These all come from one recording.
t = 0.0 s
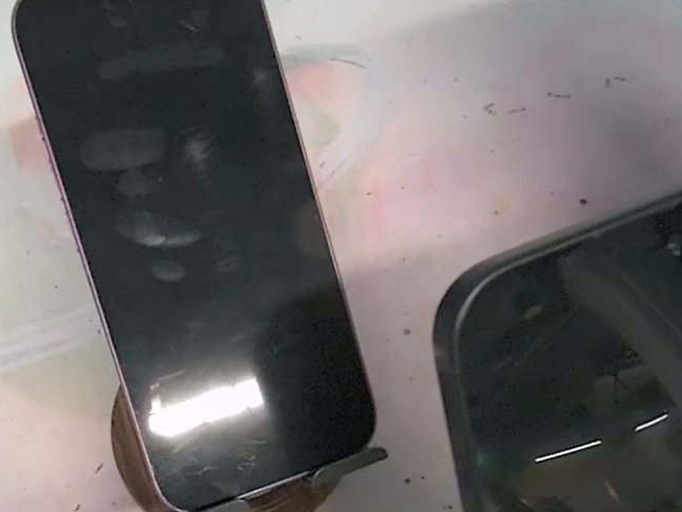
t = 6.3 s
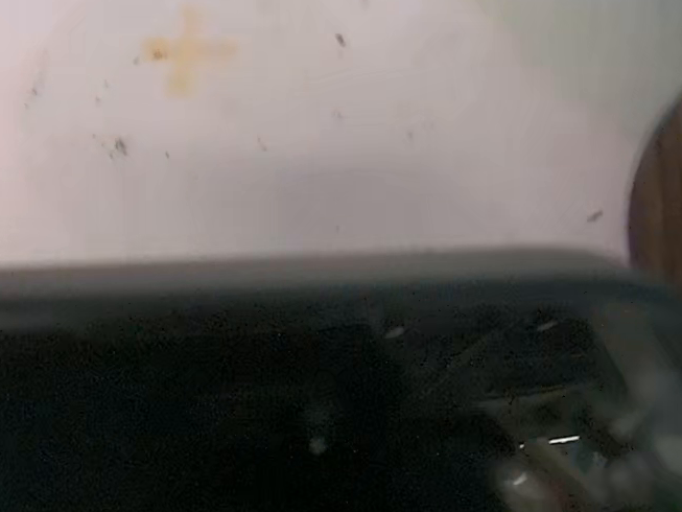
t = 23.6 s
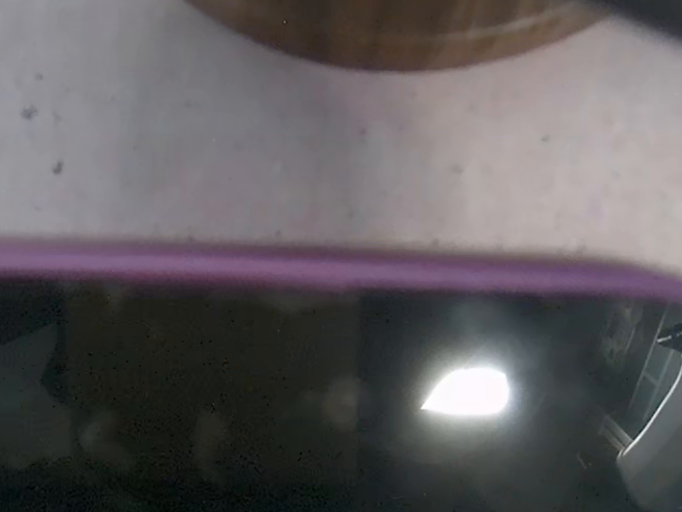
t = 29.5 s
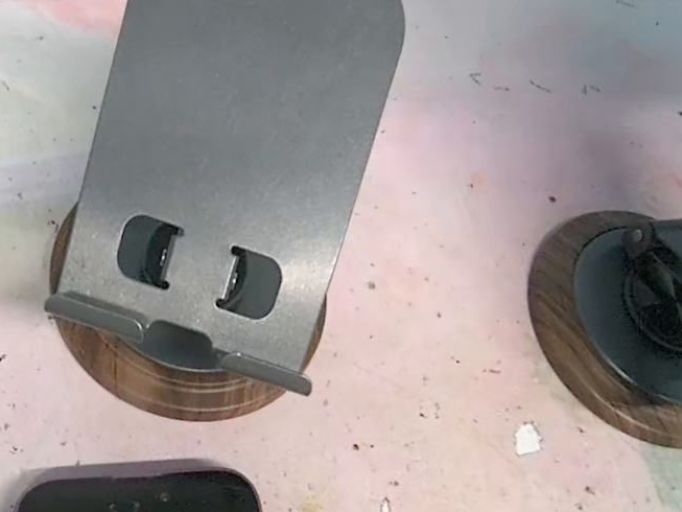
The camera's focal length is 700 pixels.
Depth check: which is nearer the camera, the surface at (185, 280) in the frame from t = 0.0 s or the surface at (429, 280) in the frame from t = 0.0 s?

The surface at (185, 280) in the frame from t = 0.0 s

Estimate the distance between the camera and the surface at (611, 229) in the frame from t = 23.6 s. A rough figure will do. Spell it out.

Nine centimetres

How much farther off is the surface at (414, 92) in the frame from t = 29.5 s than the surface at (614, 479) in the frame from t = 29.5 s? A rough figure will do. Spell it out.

Eight centimetres

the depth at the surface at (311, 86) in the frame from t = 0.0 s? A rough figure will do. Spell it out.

Thirty-nine centimetres

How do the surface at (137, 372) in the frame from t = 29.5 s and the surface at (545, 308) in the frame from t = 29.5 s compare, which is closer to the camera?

The surface at (137, 372) in the frame from t = 29.5 s

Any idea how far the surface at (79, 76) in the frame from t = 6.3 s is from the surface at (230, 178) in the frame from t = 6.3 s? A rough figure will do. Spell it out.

Five centimetres

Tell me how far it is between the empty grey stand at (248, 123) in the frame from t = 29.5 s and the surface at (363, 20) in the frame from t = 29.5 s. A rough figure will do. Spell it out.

Four centimetres

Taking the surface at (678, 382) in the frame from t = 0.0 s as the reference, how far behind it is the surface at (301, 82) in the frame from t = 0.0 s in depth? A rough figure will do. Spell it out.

Twenty-five centimetres

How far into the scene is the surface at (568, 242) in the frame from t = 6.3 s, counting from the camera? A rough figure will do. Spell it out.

Nineteen centimetres

